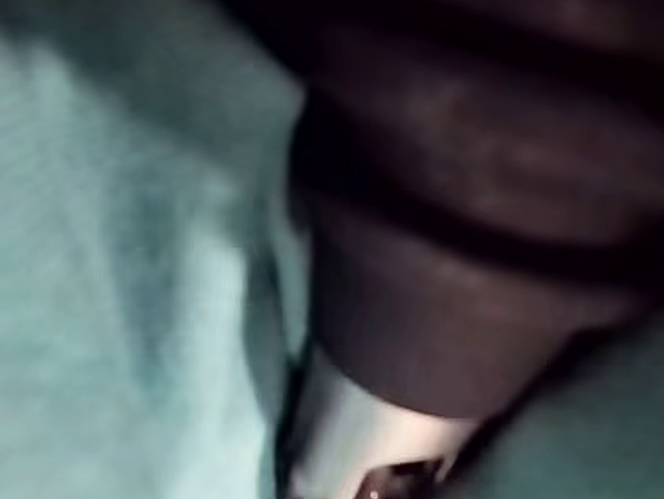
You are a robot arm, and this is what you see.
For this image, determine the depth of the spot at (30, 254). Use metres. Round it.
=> Approx. 0.06 metres
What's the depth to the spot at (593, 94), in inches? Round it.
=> Approx. 2 inches
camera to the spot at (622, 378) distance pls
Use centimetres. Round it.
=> Approx. 7 centimetres
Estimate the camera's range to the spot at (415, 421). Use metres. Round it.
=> Approx. 0.07 metres
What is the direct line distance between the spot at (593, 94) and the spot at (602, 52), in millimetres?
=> Approx. 4 millimetres
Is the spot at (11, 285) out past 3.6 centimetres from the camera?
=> Yep
